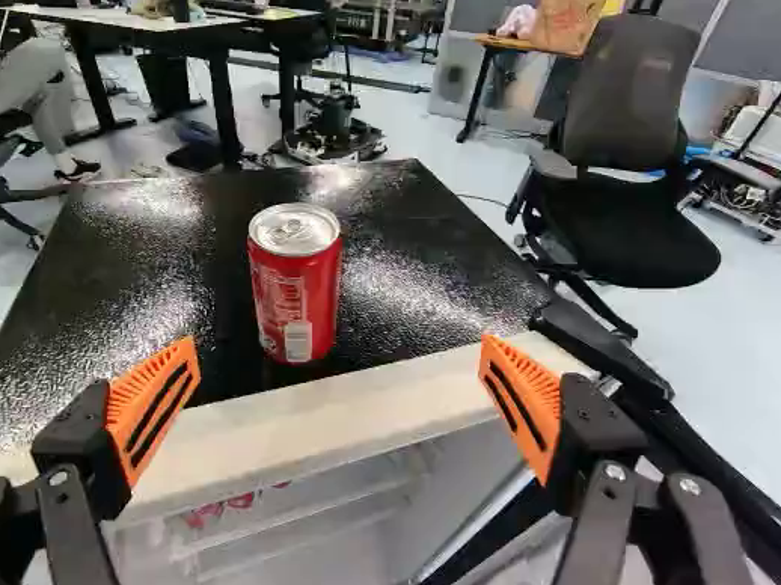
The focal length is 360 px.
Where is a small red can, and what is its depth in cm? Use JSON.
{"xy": [296, 235], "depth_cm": 21.6}
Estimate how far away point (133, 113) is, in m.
3.003
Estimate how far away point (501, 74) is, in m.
2.981
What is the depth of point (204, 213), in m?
0.402
